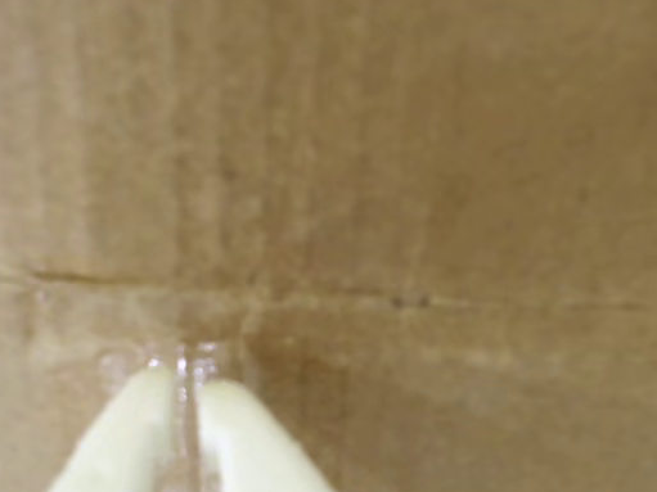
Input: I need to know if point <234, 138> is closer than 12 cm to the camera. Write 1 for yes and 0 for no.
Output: 1
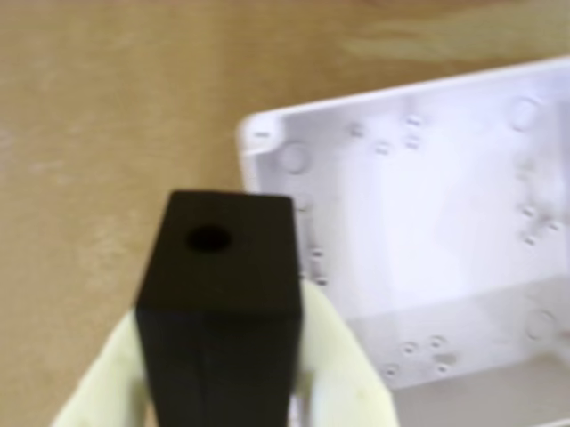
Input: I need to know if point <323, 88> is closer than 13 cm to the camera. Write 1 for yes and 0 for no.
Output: 0
